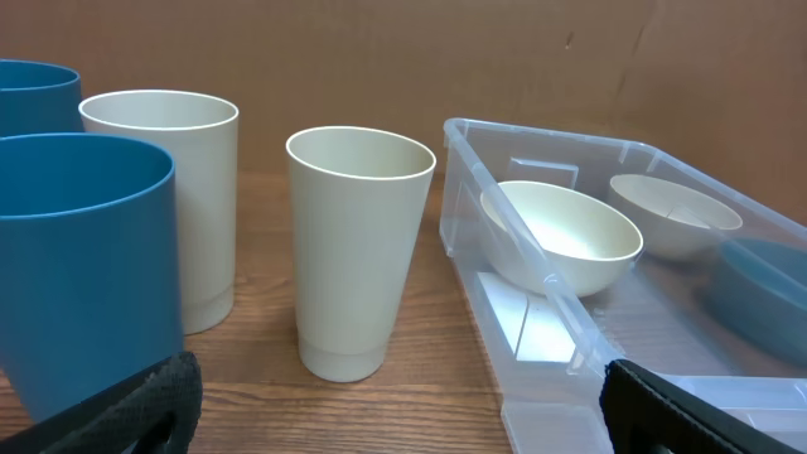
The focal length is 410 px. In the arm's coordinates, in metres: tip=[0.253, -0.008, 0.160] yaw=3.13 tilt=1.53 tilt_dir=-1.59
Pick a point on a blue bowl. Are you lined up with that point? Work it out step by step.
Blue bowl: pixel (758, 289)
Where the gripper would land if lowered vertically: below the picture
Gap right in the picture ≈ 0.341 m
Gap up in the picture ≈ 0.231 m
Picture right, in the arm's axes = (cos(yaw), sin(yaw)) = (cos(3.13), sin(3.13)) = (-1.000, 0.012)
Picture up, in the arm's axes = (-sin(yaw), cos(yaw)) = (-0.012, -1.000)
Move = gap right × picture right + gap up × picture up = 0.341 × (-1.000, 0.012) + 0.231 × (-0.012, -1.000) = (-0.344, -0.227) m
New position = tip + move = (0.253, -0.008) + (-0.344, -0.227) = (-0.091, -0.235) m
Distance to move = √((-0.344)² + (-0.227)²) = 0.412 m
Lined up (within 0.02 m)? 0.412 ≥ 0.02, so no
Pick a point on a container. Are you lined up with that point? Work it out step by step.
Container: pixel (657, 320)
Where the gripper would land if lowered vertically: below the picture
Gap right in the picture ≈ 0.289 m
Gap up in the picture ≈ 0.254 m
Picture right, in the arm's axes = (cos(yaw), sin(yaw)) = (cos(3.13), sin(3.13)) = (-1.000, 0.012)
Picture up, in the arm's axes = (-sin(yaw), cos(yaw)) = (-0.012, -1.000)
Move = gap right × picture right + gap up × picture up = 0.289 × (-1.000, 0.012) + 0.254 × (-0.012, -1.000) = (-0.292, -0.251) m
New position = tip + move = (0.253, -0.008) + (-0.292, -0.251) = (-0.039, -0.259) m
Distance to move = √((-0.292)² + (-0.251)²) = 0.385 m
Lined up (within 0.02 m)? 0.385 ≥ 0.02, so no
